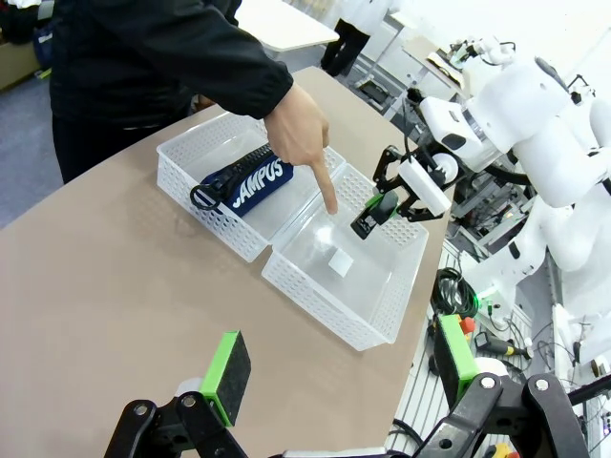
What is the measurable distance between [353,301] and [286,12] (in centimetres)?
132.6

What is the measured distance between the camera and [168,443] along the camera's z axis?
92 mm

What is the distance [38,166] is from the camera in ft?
4.204

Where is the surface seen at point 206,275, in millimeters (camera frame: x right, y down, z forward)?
(-138, 56, 462)

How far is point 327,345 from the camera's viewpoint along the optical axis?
490 mm

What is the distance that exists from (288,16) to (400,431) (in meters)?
1.510

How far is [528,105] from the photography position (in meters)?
0.340

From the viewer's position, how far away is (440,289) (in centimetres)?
87.8

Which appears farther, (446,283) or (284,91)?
(446,283)

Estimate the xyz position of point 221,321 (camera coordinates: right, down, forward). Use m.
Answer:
(-0.112, 0.113, 0.435)

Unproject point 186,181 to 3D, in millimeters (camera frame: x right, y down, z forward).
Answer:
(-163, -72, 450)

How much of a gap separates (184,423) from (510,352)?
1.060m

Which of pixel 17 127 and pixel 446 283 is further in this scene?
pixel 17 127

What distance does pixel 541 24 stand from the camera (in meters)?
2.477

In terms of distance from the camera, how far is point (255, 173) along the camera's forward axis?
20.93 inches

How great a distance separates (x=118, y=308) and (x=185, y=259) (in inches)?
4.69

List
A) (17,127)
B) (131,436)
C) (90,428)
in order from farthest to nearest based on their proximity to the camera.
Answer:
(17,127), (90,428), (131,436)

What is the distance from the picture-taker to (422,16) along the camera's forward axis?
10.201ft

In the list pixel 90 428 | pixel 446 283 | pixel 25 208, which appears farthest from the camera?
pixel 25 208

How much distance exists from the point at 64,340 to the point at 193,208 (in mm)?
259

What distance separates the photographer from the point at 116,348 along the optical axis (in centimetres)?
34.7

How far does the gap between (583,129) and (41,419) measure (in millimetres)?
3772

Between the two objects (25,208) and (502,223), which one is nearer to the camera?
(25,208)
